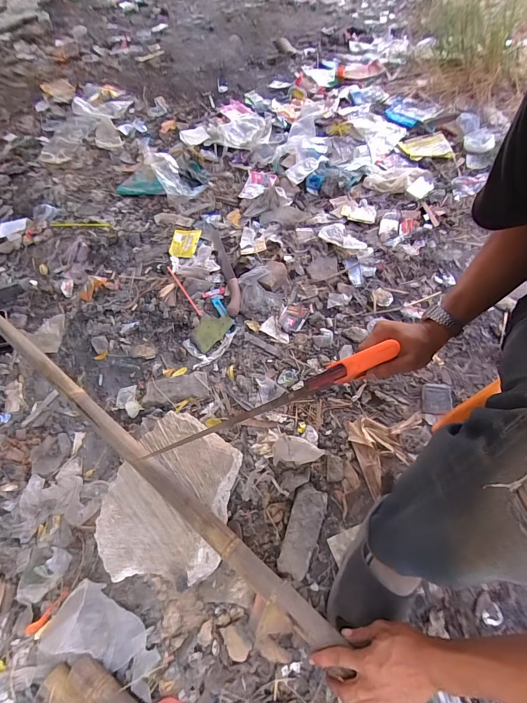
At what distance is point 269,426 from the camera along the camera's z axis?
0.75m

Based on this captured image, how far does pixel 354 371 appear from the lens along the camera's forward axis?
0.49 metres

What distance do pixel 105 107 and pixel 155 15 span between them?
980mm

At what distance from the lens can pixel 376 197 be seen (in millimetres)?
1173

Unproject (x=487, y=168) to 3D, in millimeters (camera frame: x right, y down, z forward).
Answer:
(785, -644, 1172)

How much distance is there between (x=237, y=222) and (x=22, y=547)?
1.07m

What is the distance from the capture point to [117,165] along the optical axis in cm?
138.9

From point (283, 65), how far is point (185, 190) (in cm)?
98.4

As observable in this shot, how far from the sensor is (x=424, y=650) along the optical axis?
0.42m

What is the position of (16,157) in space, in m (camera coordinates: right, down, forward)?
(-1.077, -0.846, 1.455)

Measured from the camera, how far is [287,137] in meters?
1.37

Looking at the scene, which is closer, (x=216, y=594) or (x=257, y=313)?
(x=216, y=594)

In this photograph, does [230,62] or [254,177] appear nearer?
[254,177]

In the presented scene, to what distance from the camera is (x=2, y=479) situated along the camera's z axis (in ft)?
2.53

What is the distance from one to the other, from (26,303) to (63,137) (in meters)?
0.86

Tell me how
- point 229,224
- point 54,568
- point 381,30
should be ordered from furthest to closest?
point 381,30 → point 229,224 → point 54,568

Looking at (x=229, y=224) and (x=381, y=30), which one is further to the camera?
(x=381, y=30)

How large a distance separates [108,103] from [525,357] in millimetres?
1953

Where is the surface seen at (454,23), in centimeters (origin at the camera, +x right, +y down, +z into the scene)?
(85.7, -147.2, 149.6)

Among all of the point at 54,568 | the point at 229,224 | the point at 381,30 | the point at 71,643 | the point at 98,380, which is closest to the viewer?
the point at 71,643

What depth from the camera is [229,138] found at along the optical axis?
135.2 cm

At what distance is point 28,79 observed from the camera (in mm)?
1716

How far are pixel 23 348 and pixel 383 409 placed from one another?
0.88 m
